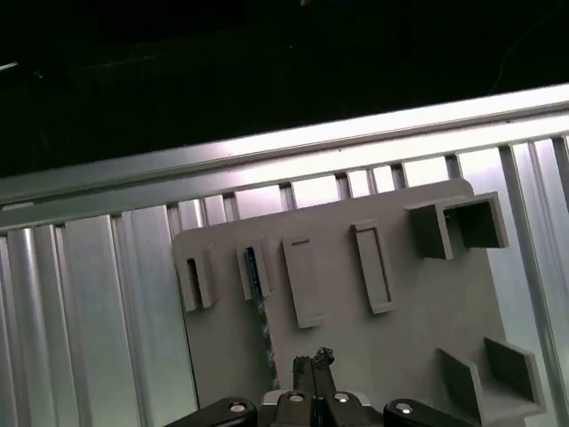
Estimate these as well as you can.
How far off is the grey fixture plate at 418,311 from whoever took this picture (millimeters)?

234

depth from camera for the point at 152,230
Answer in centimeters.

23.9

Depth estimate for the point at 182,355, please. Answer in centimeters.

23.4

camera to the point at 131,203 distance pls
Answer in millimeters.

240

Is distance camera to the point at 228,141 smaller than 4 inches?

No

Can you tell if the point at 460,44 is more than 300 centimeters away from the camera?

No

